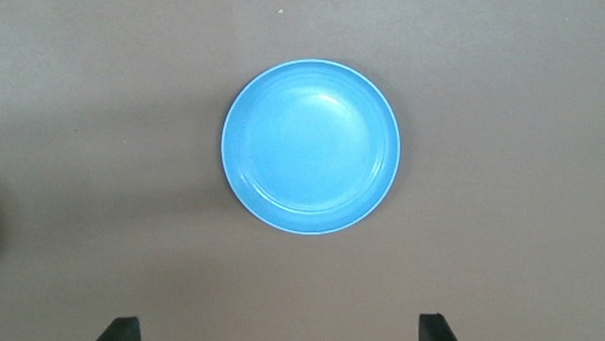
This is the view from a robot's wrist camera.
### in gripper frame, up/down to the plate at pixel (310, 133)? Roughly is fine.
4 cm up

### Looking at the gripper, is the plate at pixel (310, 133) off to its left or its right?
right

